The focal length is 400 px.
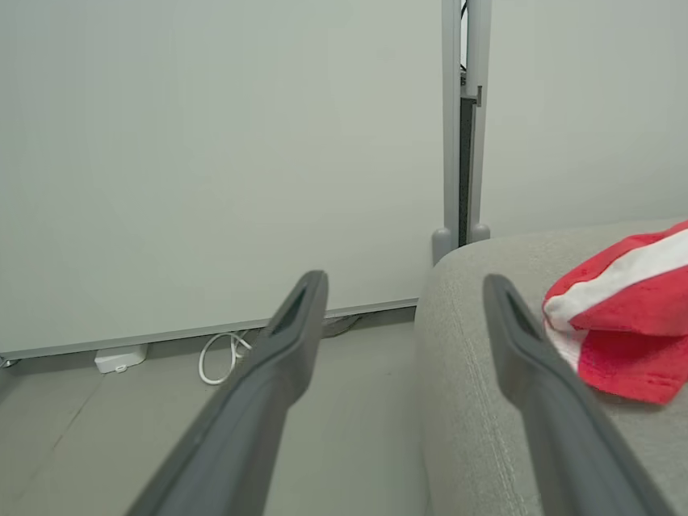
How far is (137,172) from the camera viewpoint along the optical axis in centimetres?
70.8

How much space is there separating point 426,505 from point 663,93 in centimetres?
79.7

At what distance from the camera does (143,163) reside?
0.70 meters

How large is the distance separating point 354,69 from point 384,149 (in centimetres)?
13.5

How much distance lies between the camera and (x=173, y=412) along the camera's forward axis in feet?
2.55

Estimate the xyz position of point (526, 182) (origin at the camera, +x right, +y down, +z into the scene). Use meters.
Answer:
(0.348, -0.145, 0.713)

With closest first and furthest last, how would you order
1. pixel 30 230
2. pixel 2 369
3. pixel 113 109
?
pixel 113 109, pixel 30 230, pixel 2 369

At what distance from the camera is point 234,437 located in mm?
66

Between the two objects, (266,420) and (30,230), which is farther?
(30,230)

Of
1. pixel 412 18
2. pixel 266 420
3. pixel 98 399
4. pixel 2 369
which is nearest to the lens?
pixel 266 420

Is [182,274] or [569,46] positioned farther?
[182,274]

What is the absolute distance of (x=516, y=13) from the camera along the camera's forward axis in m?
0.58

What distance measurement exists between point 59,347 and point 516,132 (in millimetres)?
997

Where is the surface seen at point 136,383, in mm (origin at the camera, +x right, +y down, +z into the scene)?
(-418, 256, 865)

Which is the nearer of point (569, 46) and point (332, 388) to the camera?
point (569, 46)

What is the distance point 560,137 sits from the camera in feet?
2.19

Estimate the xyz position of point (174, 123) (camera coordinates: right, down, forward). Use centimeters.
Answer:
(-26.4, -21.2, 67.0)

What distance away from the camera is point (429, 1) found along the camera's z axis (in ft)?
1.91

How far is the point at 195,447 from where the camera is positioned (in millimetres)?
64

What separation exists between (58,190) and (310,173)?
0.41 meters

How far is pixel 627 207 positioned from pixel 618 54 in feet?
1.00

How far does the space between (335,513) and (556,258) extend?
0.47 meters

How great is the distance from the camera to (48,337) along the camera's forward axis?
87.1cm
